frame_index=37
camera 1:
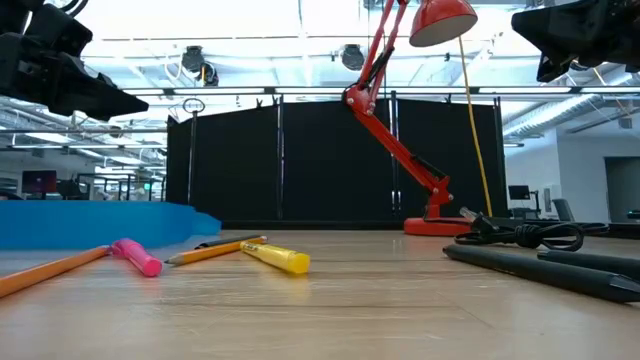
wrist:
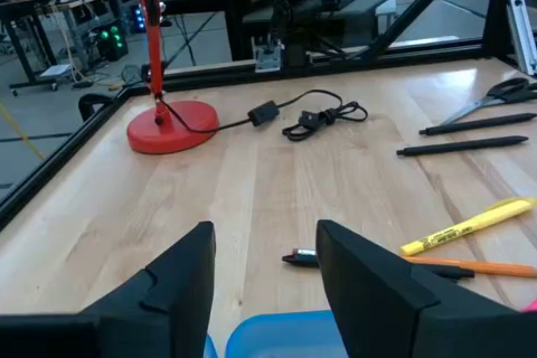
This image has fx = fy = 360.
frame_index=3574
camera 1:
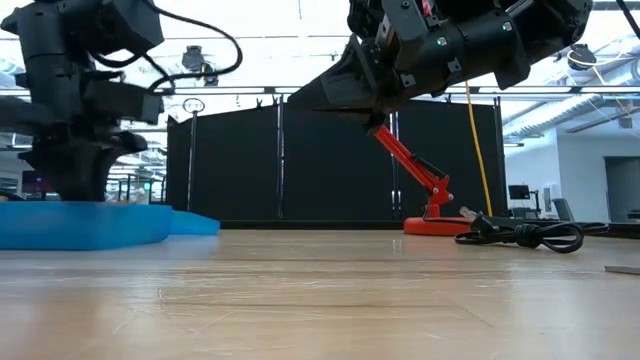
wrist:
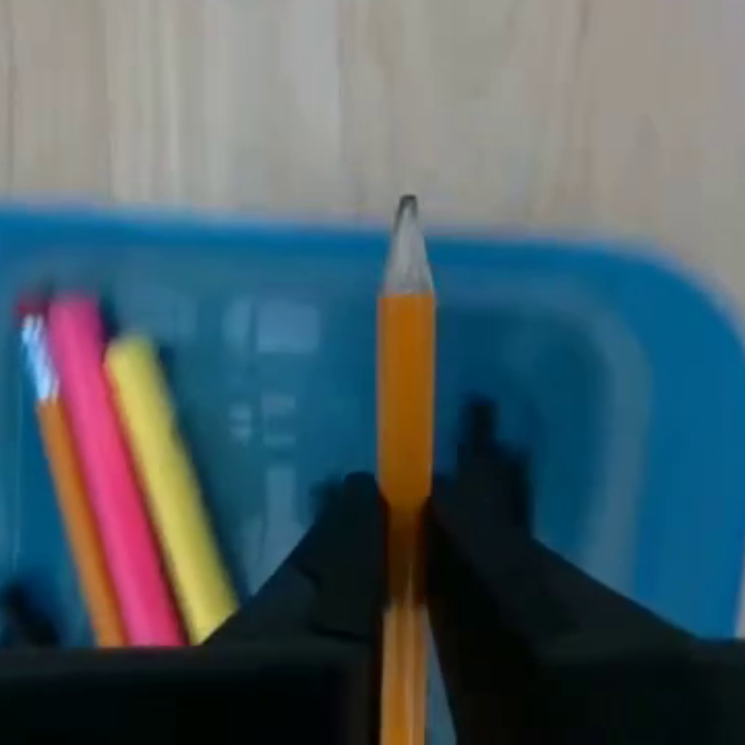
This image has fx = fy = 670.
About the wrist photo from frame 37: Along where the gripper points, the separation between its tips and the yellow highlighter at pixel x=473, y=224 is 18.3 cm.
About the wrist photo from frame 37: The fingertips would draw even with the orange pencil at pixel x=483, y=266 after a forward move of 14.3 cm.
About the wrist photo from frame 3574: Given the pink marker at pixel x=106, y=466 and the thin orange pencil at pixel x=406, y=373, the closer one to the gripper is the thin orange pencil.
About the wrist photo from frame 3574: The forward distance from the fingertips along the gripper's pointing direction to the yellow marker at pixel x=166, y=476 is 1.2 cm.
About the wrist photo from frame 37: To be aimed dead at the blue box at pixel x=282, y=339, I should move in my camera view down.
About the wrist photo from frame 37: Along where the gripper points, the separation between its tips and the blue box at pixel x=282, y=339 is 9.6 cm.
